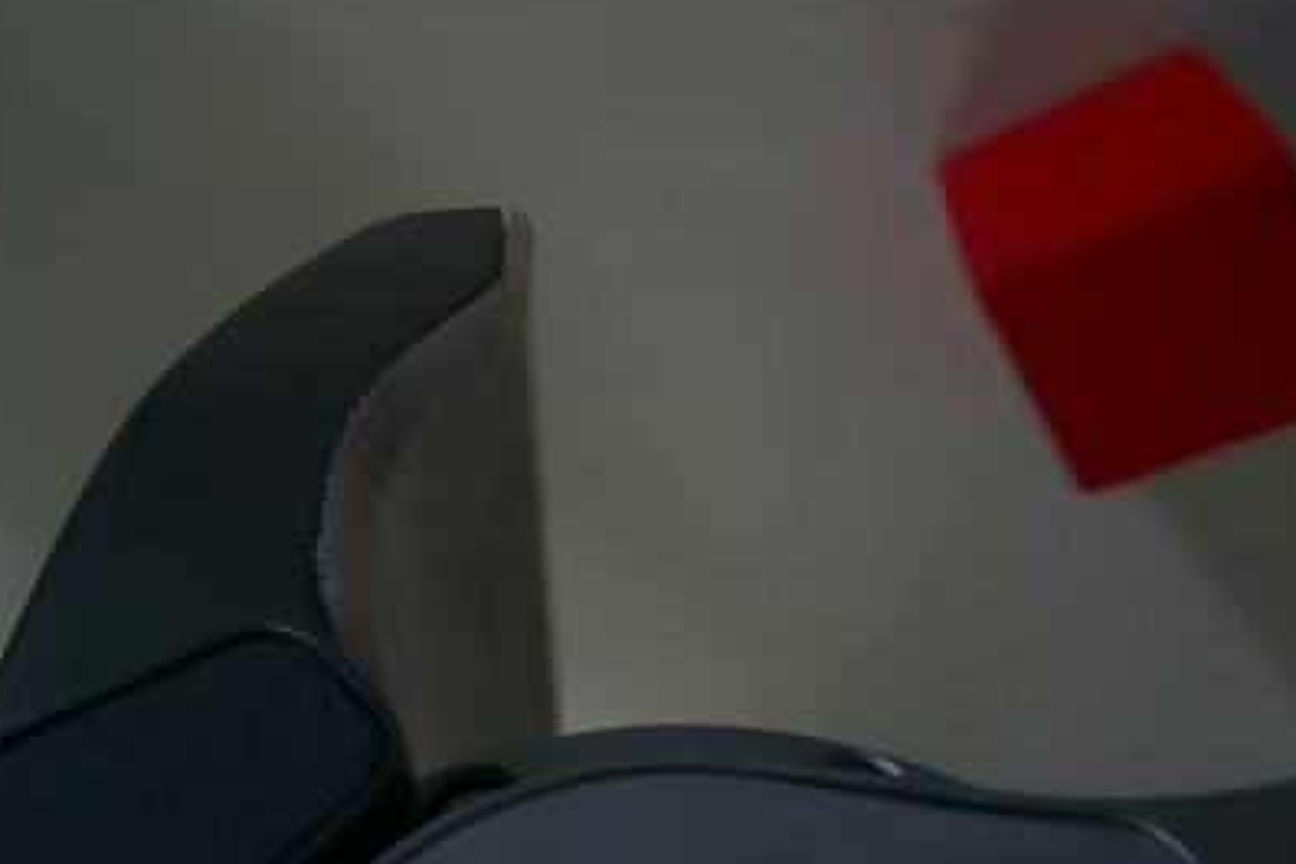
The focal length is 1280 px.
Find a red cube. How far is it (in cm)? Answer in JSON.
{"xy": [1134, 227], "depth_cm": 16.3}
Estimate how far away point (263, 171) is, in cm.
21.8
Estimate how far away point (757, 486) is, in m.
0.24
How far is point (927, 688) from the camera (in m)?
0.26
